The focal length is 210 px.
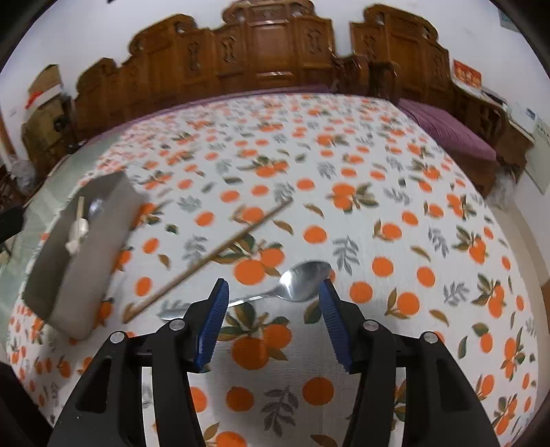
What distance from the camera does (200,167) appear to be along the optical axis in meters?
0.289

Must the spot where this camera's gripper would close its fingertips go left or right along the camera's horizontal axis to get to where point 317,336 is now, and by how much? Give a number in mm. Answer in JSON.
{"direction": "right", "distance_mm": 30}

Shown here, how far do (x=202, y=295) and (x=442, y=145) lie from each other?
34.58 inches

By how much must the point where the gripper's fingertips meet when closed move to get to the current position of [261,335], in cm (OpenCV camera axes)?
(-1.0, 3.7, 1.0)

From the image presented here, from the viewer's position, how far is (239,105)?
47.8 cm

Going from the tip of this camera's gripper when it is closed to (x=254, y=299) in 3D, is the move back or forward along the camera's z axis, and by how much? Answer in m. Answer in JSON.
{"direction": "forward", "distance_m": 0.029}

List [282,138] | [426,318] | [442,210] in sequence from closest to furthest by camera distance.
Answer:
1. [426,318]
2. [442,210]
3. [282,138]

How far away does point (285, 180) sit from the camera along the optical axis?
0.813ft

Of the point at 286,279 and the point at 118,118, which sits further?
the point at 118,118

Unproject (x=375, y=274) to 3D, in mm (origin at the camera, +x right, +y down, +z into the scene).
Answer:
(85, 36, 160)

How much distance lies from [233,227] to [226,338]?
4.20 inches

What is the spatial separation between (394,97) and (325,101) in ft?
1.013

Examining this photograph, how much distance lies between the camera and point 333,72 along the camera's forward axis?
88.3 centimetres

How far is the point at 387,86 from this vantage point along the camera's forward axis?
1.857 ft

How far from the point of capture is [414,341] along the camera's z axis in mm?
63

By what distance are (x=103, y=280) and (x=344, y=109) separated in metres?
0.539

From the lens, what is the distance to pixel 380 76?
58.2 cm

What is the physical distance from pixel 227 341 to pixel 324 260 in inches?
4.00

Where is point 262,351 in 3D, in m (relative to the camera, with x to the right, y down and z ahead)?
(-0.008, 0.084, 0.131)

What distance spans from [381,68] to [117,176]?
87.4cm

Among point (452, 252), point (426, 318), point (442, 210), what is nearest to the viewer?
point (426, 318)

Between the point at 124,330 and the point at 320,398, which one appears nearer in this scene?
the point at 320,398

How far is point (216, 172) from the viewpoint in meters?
0.275

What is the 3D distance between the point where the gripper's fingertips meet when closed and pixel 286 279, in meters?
0.038

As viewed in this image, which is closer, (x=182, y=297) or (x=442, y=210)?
(x=182, y=297)

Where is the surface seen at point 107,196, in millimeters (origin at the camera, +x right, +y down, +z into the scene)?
(-254, -54, 247)

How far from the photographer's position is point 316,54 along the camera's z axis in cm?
84.3
